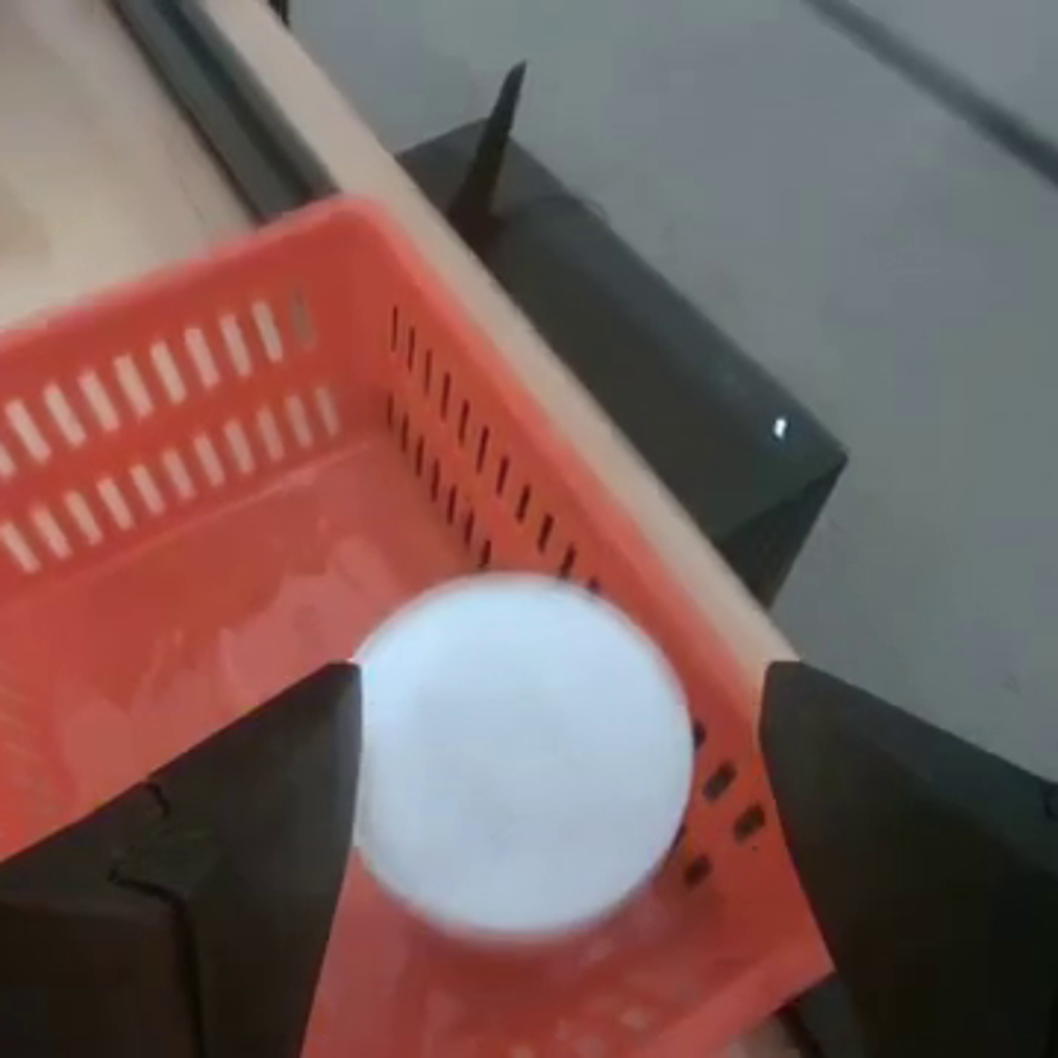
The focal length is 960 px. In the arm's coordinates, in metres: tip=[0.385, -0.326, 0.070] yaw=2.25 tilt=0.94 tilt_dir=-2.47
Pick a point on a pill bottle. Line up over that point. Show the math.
Pill bottle: at (515, 756)
Going straight down, the gripper lands at: (557, 729)
Error right in the image: about -0.005 m
Error up in the image: about -0.003 m
Image right, in the arm's axes = (cos(yaw), sin(yaw)) = (cos(2.25), sin(2.25)) = (-0.628, 0.778)
Image up, in the arm's axes = (-sin(yaw), cos(yaw)) = (-0.778, -0.628)
Move = error right * image right + error up * image up = -0.005 * (-0.628, 0.778) + (-0.003) * (-0.778, -0.628) = (0.005, -0.002) m
Target = tip + move = (0.385, -0.326) + (0.005, -0.002) = (0.390, -0.328) m
Distance to move = sqrt(0.005^2 + (-0.002)^2) = 0.005 m
Lined up to begin with (within 0.02 m)? 0.005 < 0.02, so yes
